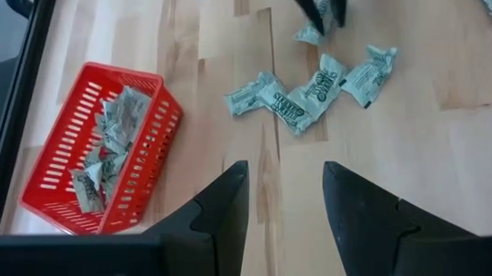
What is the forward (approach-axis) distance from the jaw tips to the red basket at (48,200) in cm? Still 14.6 centimetres.
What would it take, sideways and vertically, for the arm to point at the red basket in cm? 21.8 centimetres left and 11.4 centimetres down, roughly.
